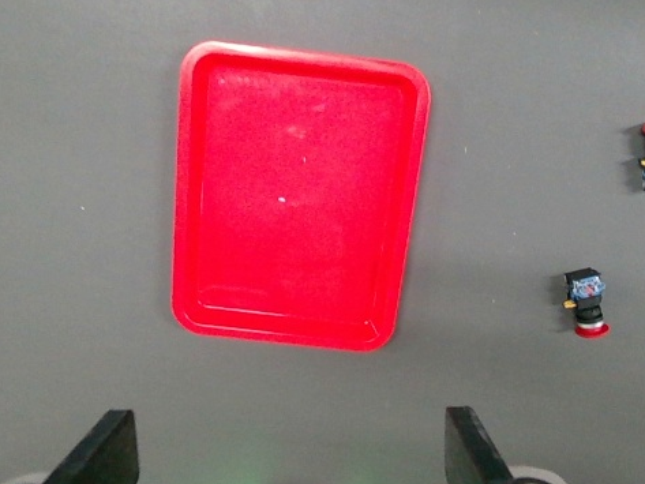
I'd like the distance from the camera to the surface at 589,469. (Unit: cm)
70.0

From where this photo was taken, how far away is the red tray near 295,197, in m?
0.609

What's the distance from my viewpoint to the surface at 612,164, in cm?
59.4

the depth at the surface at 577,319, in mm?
623

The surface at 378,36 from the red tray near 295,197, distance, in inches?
7.7

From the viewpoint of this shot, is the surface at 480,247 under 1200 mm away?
yep

